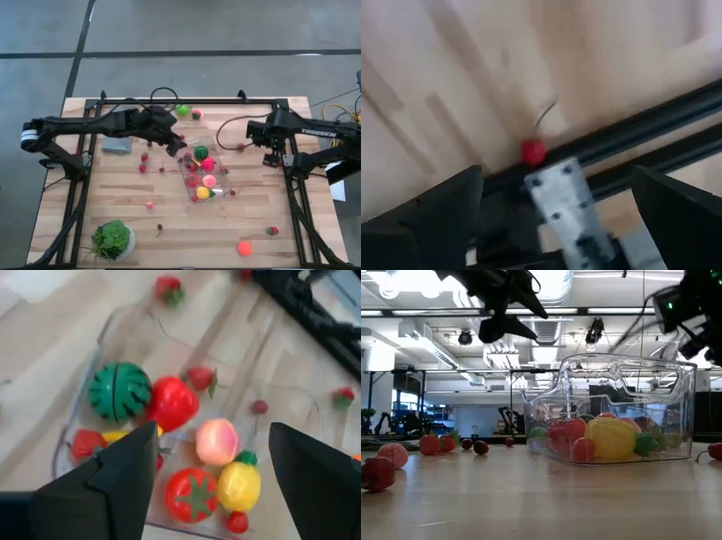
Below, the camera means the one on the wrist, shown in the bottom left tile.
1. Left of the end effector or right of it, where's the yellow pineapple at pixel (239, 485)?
right
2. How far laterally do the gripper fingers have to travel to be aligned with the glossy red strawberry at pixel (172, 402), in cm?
left 2.7cm
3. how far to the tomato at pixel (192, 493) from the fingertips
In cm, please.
18.6cm
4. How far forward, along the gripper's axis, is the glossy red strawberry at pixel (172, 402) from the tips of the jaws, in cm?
17.3cm
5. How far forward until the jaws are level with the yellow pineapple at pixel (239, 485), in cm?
15.8cm
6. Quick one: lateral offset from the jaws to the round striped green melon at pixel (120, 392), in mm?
left 73mm
